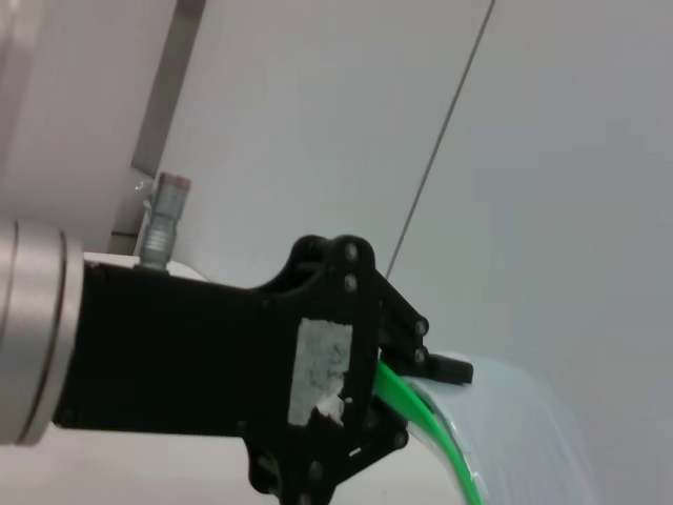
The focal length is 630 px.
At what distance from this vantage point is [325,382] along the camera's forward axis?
173 mm

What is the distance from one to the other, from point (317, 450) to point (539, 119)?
0.40 metres

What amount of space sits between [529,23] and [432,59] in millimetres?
90

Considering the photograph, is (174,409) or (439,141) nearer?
(174,409)

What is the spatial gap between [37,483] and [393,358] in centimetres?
22.5

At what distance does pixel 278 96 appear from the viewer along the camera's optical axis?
2.378 feet

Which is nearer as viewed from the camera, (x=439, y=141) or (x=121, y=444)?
(x=121, y=444)

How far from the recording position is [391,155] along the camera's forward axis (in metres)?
0.60

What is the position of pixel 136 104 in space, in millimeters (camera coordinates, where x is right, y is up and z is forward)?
(-269, 193, 831)

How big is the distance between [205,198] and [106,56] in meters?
0.20

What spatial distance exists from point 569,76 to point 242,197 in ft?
1.32

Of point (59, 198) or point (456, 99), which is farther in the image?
point (59, 198)

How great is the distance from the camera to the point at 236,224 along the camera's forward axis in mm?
763

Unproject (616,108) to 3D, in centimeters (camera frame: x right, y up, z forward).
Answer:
(19.7, 10.5, 46.4)

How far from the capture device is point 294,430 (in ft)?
0.55

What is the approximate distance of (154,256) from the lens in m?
0.15

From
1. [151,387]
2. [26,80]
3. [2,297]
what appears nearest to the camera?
[2,297]

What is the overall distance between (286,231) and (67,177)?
0.29 m

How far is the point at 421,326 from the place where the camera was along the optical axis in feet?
0.67

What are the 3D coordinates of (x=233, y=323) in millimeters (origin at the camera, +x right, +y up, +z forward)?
(-26, -17, 153)

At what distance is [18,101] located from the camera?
70.5 cm

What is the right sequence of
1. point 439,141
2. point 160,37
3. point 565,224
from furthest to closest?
point 160,37, point 439,141, point 565,224

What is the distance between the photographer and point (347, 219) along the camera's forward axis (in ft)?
2.08
